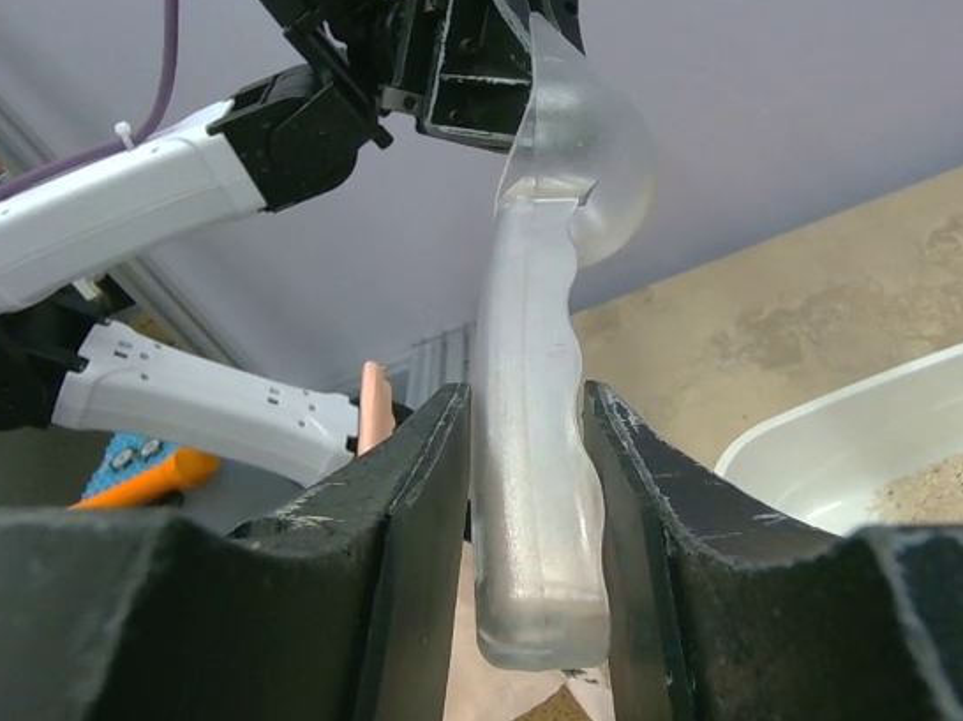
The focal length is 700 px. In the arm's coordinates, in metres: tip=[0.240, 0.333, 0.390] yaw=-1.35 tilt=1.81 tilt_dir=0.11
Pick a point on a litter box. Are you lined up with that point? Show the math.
Litter box: at (817, 460)
Where the gripper would land if lowered vertically: (524, 395)
Error right in the picture ≈ 0.082 m
Error up in the picture ≈ 0.225 m, ignoring height (the point only appears below the landing spot because of the viewpoint)
Picture right, in the arm's axes = (cos(yaw), sin(yaw)) = (cos(-1.35), sin(-1.35)) = (0.219, -0.976)
Picture up, in the arm's axes = (-sin(yaw), cos(yaw)) = (0.976, 0.219)
Move = error right × picture right + error up × picture up = 0.082 × (0.219, -0.976) + 0.225 × (0.976, 0.219) = (0.238, -0.031) m
Goal = tip + move = (0.240, 0.333) + (0.238, -0.031) = (0.478, 0.302) m
Distance to move = √(0.238² + (-0.031)²) = 0.240 m
Lined up (within 0.02 m)? 0.240 ≥ 0.02, so no
